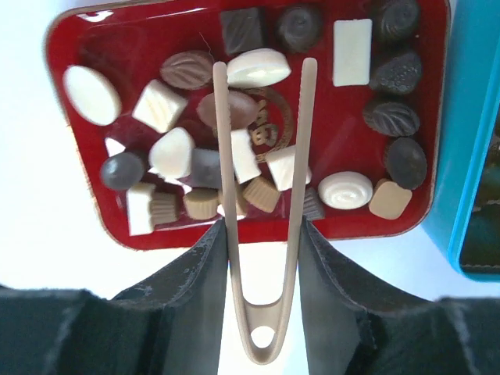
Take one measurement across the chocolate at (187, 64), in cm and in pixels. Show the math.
True size ≈ 2.2 cm
Endpoints: (187, 51), (187, 89)
Apparent size = 89 − 51 = 38 px
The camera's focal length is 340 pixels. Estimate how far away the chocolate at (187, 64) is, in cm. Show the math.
Distance from the camera = focal length × true size / apparent size = 340 × 2.2 / 38 = 19.7 cm
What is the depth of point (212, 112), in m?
0.21
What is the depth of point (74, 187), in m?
0.26
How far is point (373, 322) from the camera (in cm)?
4.5
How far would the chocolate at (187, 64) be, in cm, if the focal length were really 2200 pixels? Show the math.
Distance from the camera = focal length × true size / apparent size = 2200 × 2.2 / 38 = 127.4 cm
